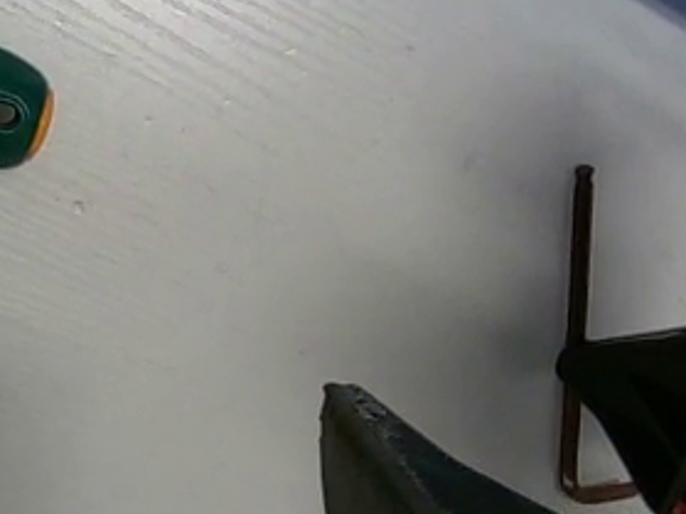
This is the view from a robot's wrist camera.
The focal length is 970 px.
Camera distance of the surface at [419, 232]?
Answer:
About 0.359 meters
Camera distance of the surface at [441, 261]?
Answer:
About 0.367 meters
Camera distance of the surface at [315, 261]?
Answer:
About 0.342 meters
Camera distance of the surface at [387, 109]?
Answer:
About 0.341 meters
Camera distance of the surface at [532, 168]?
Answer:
About 0.376 meters
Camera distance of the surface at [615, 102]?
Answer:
About 0.387 meters
